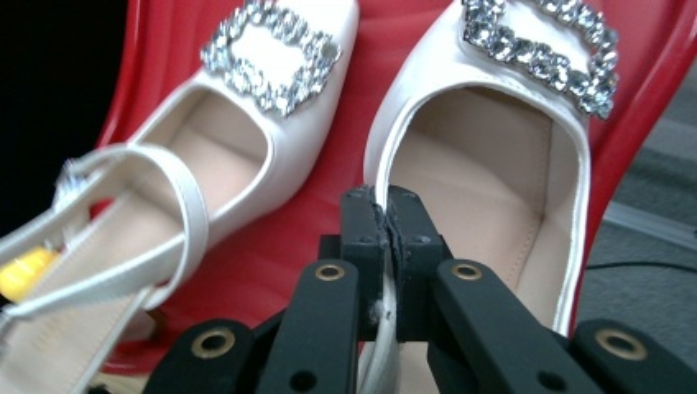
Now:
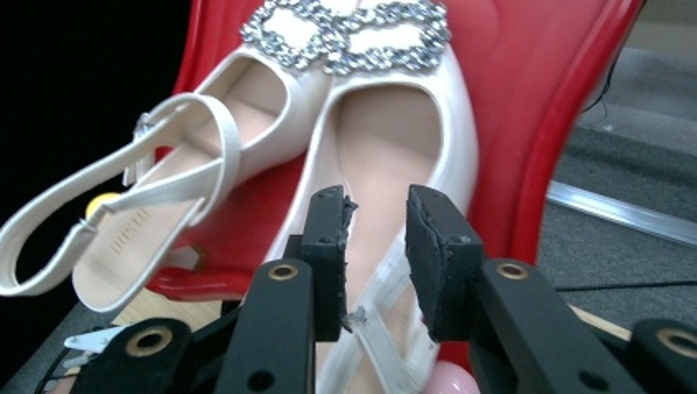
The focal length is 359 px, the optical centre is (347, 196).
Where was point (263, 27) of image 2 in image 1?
[231, 51]
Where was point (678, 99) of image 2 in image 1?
hidden
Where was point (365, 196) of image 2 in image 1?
hidden
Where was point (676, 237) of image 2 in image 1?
[617, 220]
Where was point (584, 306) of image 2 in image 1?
hidden
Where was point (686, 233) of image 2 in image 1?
[625, 217]
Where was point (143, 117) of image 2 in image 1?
[69, 165]
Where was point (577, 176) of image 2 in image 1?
hidden
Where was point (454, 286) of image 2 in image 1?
on the gripper
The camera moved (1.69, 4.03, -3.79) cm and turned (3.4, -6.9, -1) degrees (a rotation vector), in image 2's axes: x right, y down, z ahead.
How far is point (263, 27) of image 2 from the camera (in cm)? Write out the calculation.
Match in image 1: (231, 51)
Lens distortion: small
Without the rotation = (231, 51) rotated by (-3.4, 6.9, 1) degrees = (281, 78)
Shift in y = 78 - 27 = 51 px
Pixels from centre = 78 - 196 = -118 px
Depth = (focal length × move down - pixels from centre × move ahead) / shift = (359 × 4.03 - (-118) × (-3.79)) / 51 = (1446.77 - 447.22) / 51 = 999.55 / 51 = 19.6 cm
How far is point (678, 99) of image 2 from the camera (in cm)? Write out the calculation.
Match in image 1: hidden, so can't triangulate
Estimated depth ≈ 143.3 cm
